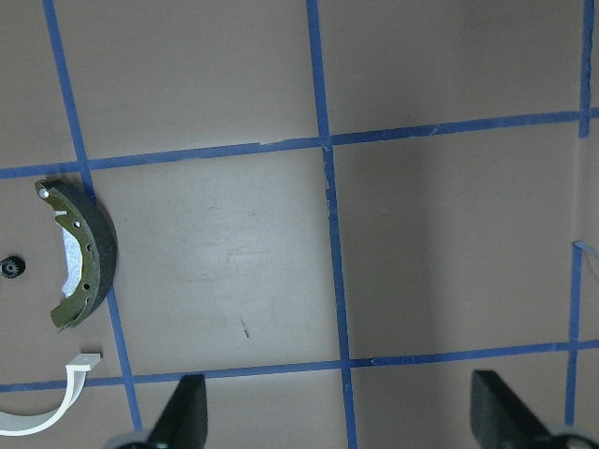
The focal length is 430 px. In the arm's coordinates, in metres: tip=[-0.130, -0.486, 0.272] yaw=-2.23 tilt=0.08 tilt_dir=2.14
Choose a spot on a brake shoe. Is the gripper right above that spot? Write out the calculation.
Brake shoe: at (80, 253)
Spot straight below the gripper: (323, 231)
Gap right in the image ~ -0.244 m
Gap up in the image ~ -0.015 m
Image right, in the arm's axes = (cos(yaw), sin(yaw)) = (cos(-2.23), sin(-2.23)) = (-0.612, -0.790)
Image up, in the arm's axes = (-sin(yaw), cos(yaw)) = (0.790, -0.612)
Move = gap right * image right + gap up * image up = -0.244 * (-0.612, -0.790) + (-0.015) * (0.790, -0.612) = (0.137, 0.202) m
Goal = tip + move = (-0.130, -0.486) + (0.137, 0.202) = (0.007, -0.284) m
Distance to move = sqrt(0.137**2 + 0.202**2) = 0.244 m
Lined up (within 0.02 m)? 0.244 >= 0.02, so no
